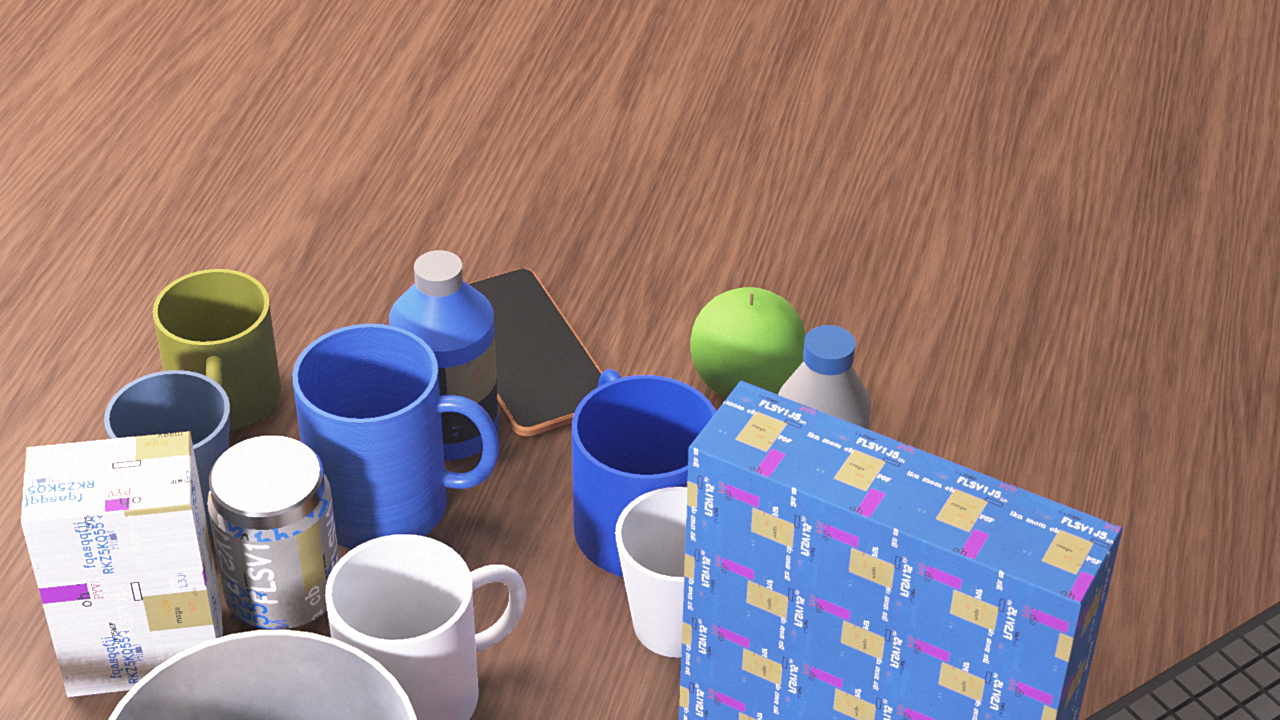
[request] I want to know how far the phone at <535, 354> is from the camera. Report lengths in m. Just the number.
[reply] 1.50
[request] Camera distance of the box at <120, 556> in m? Just the number.
[reply] 1.22
[request] Along the camera's viewing axis, how much farther is the surface at <799, 105> than the mug at <388, 451> in m? Just the number.
[reply] 0.41
[request] Compute the depth of the surface at <576, 434> in camera coordinates. Report lengths in m. Just the number.
[reply] 1.33
